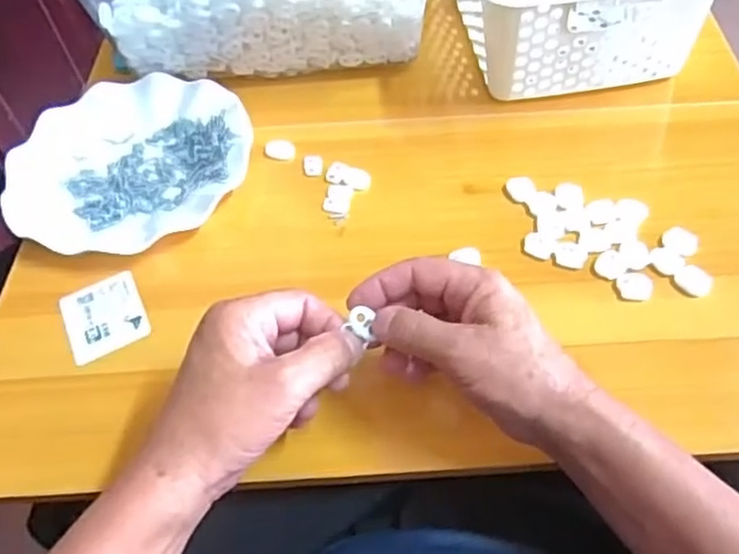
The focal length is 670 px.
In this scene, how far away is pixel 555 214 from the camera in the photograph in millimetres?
494

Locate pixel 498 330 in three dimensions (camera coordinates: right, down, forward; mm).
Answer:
(68, 27, 352)

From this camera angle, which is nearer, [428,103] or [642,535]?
[642,535]

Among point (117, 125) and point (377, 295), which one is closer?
point (377, 295)

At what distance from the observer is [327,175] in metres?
0.538

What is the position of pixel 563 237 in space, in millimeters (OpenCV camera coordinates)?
(143, -30, 481)

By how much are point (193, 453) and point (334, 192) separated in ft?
0.823

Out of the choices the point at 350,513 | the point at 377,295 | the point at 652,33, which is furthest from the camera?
the point at 652,33

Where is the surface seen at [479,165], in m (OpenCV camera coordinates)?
(0.090, -0.091, 0.535)

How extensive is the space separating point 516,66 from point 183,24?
27.6 centimetres

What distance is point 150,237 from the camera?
1.632 ft

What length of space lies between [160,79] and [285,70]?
10.6cm

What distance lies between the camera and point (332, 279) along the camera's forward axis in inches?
18.97

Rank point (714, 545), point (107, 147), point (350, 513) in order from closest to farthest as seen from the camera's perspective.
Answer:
1. point (714, 545)
2. point (350, 513)
3. point (107, 147)

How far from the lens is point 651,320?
0.451m

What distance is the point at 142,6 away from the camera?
1.864ft

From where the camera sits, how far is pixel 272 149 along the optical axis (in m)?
0.556

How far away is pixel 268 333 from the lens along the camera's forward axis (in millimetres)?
376

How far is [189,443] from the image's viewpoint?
33.7cm

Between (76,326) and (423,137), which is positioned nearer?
(76,326)

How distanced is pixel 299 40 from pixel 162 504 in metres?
0.390

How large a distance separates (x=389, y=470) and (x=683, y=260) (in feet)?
0.808

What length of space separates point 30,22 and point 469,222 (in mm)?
799
